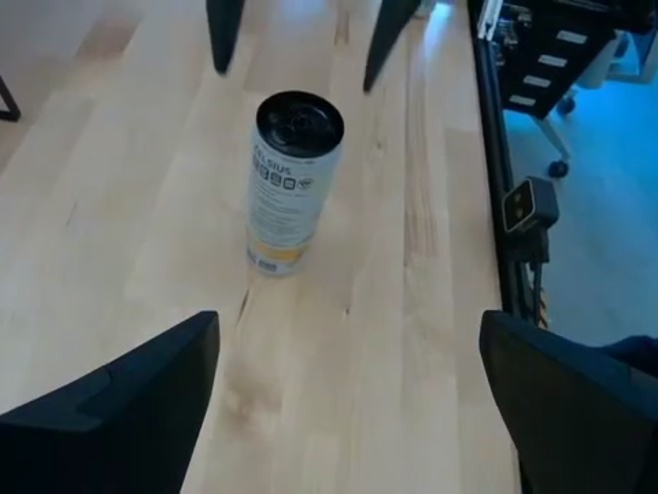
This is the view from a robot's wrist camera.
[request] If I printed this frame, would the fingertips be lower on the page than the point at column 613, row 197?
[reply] yes
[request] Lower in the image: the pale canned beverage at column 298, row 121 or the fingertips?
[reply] the fingertips
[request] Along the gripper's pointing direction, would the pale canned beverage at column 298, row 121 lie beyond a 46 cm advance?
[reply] no
